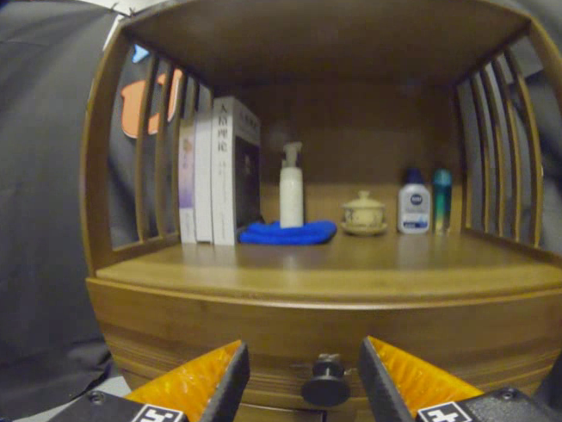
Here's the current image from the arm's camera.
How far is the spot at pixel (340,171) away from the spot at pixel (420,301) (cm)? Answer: Approx. 43 centimetres
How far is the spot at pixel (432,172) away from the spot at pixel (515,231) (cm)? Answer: Approx. 27 centimetres
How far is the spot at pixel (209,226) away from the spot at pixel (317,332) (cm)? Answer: Approx. 32 centimetres
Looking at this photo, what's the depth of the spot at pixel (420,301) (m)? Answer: Approx. 0.20 metres
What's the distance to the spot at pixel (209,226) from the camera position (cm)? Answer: Approx. 48 centimetres
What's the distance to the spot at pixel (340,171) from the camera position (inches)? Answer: Approx. 23 inches
